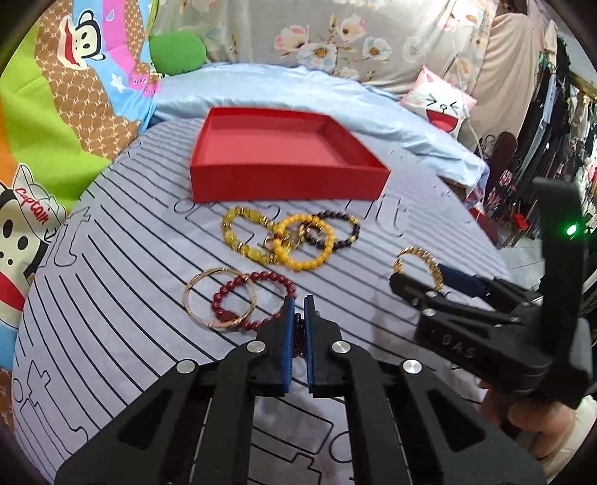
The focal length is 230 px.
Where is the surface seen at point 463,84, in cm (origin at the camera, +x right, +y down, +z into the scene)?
(98.5, -94.3, 85.3)

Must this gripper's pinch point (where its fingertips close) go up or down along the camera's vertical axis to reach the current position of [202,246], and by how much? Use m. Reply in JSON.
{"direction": "up", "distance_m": 0.031}

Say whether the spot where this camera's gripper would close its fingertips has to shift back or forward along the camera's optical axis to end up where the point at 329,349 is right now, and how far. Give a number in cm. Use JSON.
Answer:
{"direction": "back", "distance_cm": 5.8}

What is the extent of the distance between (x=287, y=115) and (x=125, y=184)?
0.310 metres

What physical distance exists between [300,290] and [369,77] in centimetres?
141.3

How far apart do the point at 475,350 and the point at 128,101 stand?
0.699 metres

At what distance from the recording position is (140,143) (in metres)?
0.325

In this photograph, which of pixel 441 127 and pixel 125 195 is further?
pixel 441 127

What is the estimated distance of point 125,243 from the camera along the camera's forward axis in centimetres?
18.4

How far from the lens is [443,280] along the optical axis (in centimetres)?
18.7

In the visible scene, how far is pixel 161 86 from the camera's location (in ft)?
1.737

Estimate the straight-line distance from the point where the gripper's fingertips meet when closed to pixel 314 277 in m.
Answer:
0.076

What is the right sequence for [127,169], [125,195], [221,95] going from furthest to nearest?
[221,95] → [127,169] → [125,195]

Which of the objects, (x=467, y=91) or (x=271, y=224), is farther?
(x=467, y=91)

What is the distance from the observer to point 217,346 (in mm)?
146

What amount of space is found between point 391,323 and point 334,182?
0.169 m

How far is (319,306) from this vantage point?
0.186m

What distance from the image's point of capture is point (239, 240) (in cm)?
21.8

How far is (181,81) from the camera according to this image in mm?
589

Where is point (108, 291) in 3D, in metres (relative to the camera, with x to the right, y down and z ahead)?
(-0.168, 0.043, 0.147)

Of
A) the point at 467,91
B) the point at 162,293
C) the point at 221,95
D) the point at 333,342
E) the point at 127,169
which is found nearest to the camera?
the point at 333,342

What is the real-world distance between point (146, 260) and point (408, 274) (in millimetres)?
264

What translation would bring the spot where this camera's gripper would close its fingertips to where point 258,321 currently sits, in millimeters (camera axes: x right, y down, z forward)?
(-31, 26, 36)

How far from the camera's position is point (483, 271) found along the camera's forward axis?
0.257m

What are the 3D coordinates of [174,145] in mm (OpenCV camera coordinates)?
(-214, -168, 330)

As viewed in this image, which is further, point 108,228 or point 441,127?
point 441,127

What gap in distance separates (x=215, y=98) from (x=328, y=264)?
1.625 feet
